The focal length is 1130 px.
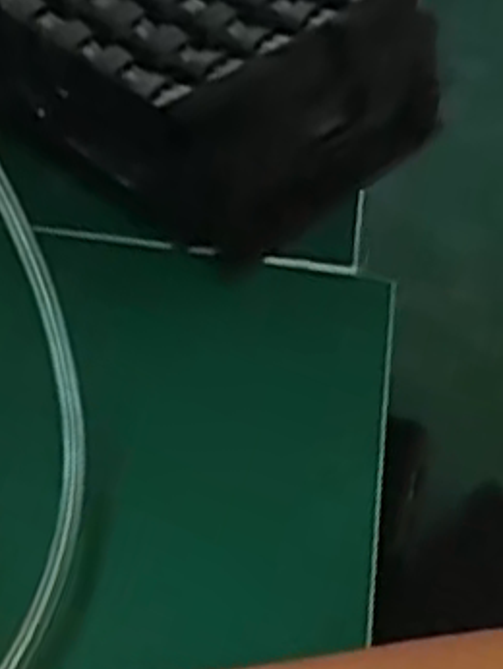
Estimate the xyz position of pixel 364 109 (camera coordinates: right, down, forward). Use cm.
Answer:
(6.3, -12.5, 67.0)

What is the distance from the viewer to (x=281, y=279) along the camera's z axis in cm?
61.7

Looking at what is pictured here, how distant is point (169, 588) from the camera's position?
0.56 m

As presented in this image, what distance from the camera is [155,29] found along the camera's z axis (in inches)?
24.31

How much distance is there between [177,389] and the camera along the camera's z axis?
590mm

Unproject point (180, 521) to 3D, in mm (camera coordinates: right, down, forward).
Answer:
(-36, 94, 566)

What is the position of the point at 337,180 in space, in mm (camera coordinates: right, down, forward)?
(48, -84, 659)

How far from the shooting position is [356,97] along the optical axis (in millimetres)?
666

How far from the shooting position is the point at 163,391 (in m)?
0.59

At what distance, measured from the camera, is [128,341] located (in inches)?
23.53

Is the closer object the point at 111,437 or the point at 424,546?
the point at 111,437

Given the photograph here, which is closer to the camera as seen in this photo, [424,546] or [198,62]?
[198,62]

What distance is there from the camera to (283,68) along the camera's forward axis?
632 mm

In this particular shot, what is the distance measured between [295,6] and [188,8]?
65 mm

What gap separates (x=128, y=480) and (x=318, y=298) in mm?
140

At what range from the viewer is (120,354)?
595mm

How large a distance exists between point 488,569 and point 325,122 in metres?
0.82

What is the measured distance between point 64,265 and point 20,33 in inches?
4.81

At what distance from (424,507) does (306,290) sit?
0.79 meters
